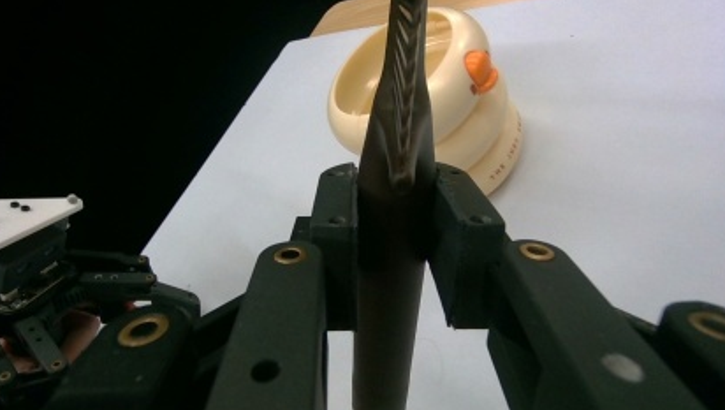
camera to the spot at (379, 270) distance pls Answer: 9.8 centimeters.
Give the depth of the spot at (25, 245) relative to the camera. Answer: That's 24.2 centimeters.
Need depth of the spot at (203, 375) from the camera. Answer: Roughly 6.4 centimeters from the viewpoint.
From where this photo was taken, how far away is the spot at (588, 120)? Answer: Roughly 24.2 centimeters from the viewpoint.
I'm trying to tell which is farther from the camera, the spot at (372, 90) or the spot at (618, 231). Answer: Farther: the spot at (372, 90)
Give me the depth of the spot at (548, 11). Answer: 31.1 centimeters.
